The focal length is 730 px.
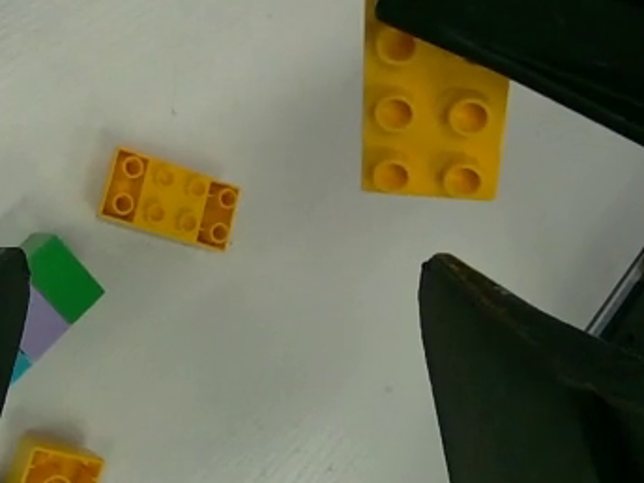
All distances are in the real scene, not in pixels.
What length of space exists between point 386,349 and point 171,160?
164 mm

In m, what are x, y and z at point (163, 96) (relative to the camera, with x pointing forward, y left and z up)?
(0.331, 0.073, 0.067)

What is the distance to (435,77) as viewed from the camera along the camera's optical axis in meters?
0.153

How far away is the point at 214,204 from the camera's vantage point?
0.326 meters

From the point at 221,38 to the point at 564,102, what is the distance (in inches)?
9.40

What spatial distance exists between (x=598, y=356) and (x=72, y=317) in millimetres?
224

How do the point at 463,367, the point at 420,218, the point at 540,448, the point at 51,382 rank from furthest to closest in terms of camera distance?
the point at 420,218
the point at 51,382
the point at 463,367
the point at 540,448

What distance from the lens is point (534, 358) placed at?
95mm

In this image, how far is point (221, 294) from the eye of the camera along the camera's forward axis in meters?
0.352

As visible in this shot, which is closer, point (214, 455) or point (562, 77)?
point (562, 77)

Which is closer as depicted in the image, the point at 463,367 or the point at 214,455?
the point at 463,367

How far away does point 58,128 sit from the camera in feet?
0.989

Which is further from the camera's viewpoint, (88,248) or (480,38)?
(88,248)

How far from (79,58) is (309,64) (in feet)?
0.408

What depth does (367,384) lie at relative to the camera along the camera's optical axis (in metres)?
0.409

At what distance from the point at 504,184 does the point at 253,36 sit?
198 millimetres

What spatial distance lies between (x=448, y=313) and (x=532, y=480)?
0.041m

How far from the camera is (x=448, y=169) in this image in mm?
161

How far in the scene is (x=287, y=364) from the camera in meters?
0.376

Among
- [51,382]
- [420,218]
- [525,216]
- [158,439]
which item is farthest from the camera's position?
[525,216]

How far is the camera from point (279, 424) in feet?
1.228

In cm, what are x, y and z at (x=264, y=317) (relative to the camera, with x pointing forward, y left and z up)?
(36.8, 2.9, -3.7)

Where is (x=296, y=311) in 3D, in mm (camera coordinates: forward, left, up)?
(379, 14, -35)
